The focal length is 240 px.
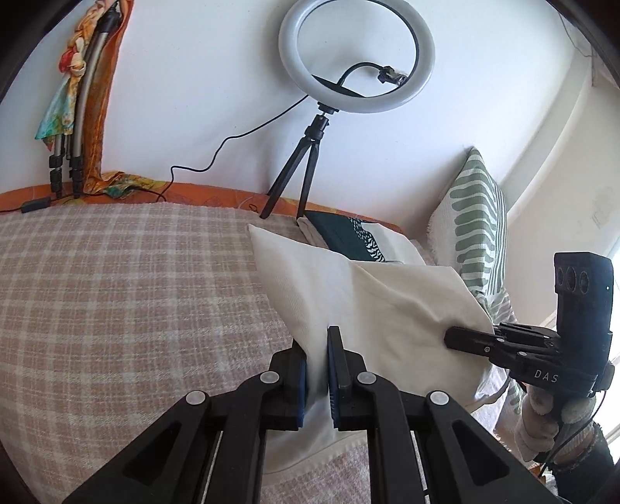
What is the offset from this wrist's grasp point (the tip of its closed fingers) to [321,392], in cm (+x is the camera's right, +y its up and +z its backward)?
(0.4, -2.2, 3.1)

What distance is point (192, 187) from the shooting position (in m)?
0.382

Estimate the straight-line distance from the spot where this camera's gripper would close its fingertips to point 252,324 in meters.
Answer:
0.144

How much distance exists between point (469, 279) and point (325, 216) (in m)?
0.554

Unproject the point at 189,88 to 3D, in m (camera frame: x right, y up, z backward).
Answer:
(-0.193, 0.280, -0.254)

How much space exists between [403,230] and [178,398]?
33.64 inches

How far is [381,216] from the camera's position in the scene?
28.28 inches

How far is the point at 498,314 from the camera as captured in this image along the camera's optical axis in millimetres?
849

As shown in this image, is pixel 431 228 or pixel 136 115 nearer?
pixel 136 115

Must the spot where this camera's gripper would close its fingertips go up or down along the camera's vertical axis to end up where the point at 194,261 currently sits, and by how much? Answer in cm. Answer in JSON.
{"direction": "up", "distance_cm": 4.4}

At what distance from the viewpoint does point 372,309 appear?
6.80 inches

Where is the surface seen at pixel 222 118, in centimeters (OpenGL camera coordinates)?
(-15.2, 25.2, -32.3)

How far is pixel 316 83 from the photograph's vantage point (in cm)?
28.9

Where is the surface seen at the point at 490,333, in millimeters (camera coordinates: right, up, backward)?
(149, -54, -154)

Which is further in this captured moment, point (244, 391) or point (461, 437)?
point (244, 391)

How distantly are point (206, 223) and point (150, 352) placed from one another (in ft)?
0.703

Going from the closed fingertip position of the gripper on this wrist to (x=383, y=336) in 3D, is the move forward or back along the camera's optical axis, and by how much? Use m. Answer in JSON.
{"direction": "forward", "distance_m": 0.034}

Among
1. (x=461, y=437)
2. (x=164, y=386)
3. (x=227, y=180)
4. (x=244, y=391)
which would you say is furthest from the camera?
(x=227, y=180)

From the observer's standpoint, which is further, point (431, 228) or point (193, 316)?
point (431, 228)

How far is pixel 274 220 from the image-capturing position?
0.419m

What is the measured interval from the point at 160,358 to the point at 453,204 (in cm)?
83.4

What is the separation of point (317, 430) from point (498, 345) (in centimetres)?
14.4

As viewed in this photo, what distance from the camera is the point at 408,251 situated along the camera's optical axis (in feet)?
1.547

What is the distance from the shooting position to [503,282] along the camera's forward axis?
2.961 feet

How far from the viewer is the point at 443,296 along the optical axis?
181 mm

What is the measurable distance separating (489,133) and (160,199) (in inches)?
39.25

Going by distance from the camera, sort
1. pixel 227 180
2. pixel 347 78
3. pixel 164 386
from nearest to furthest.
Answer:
pixel 164 386 < pixel 347 78 < pixel 227 180
